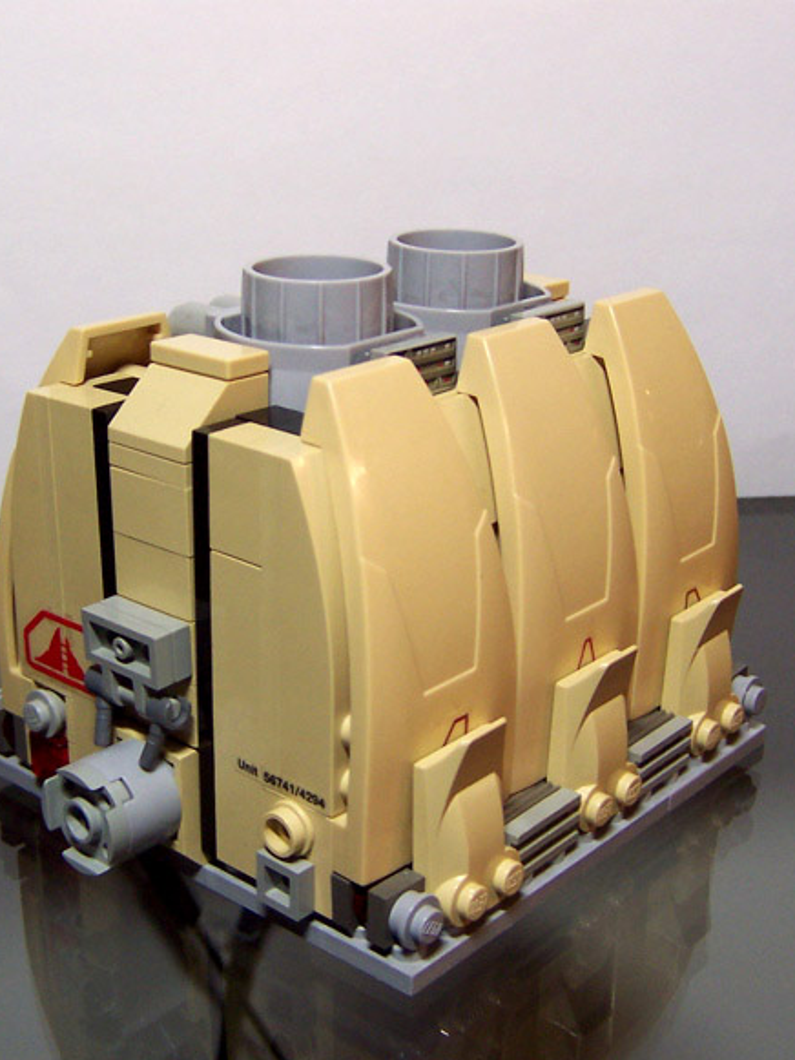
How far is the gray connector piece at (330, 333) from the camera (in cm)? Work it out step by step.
Endpoints: (214, 318), (422, 331)
Actual span ~ 3.1 cm
Apparent span = sqrt((422 - 214)**2 + (331 - 318)**2) = 208 px
Focal length ~ 1520 px
Distance = focal length * actual span / apparent span = 1520 * 3.1 / 208 = 22.7 cm
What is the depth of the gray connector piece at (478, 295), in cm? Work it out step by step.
Endpoints: (394, 292), (548, 293)
Actual span ~ 2.5 cm
Apparent span = sqrt((548 - 394)**2 + (293 - 292)**2) = 154 px
Distance = focal length * actual span / apparent span = 1520 * 2.5 / 154 = 24.7 cm
